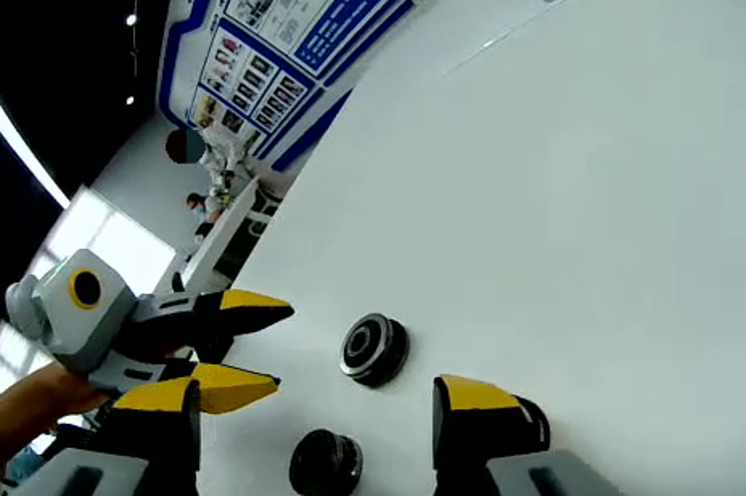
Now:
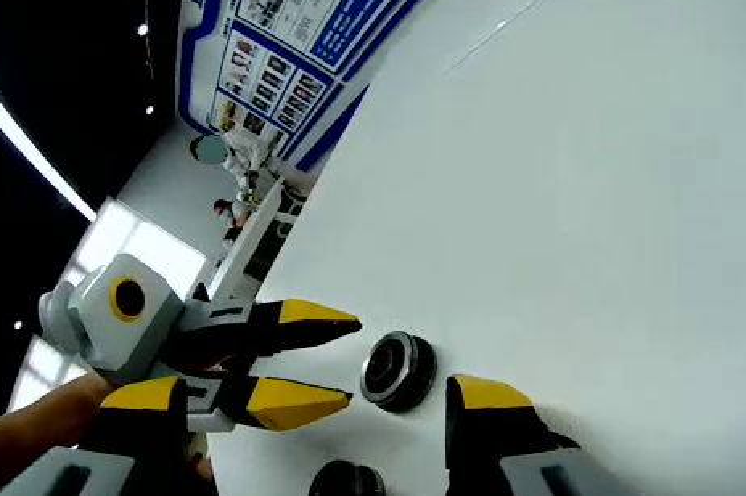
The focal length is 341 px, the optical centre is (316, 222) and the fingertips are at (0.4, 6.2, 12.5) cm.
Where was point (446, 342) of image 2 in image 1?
[420, 326]
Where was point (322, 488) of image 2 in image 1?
[304, 455]
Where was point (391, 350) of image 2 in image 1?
[368, 330]
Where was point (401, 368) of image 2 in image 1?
[377, 346]
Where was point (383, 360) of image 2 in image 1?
[360, 338]
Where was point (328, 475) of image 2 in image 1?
[310, 444]
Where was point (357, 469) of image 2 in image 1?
[338, 439]
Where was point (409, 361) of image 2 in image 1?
[385, 340]
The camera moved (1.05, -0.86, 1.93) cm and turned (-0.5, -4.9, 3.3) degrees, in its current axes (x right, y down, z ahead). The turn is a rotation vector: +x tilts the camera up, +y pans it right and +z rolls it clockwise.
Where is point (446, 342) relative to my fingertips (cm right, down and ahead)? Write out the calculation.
Same point in image 1: (420, 326)
Lens distortion: too large to triangulate
Depth by eye ≈ 16.0 cm
Right of the camera ≈ 6.7 cm
Down from the camera ≈ 6.3 cm
Offset = (right, down, depth) − fingertips = (6.7, 6.3, 16.0) − (0.4, 6.2, 12.5) = (6.3, 0.1, 3.5) cm
Between the fingers? no
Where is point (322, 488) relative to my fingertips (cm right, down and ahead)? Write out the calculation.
Same point in image 1: (304, 455)
Lens distortion: too large to triangulate
Depth by eye ≈ 13.2 cm
Right of the camera ≈ 0.3 cm
Down from the camera ≈ 13.4 cm
Offset = (right, down, depth) − fingertips = (0.3, 13.4, 13.2) − (0.4, 6.2, 12.5) = (-0.1, 7.2, 0.7) cm
Between the fingers? no
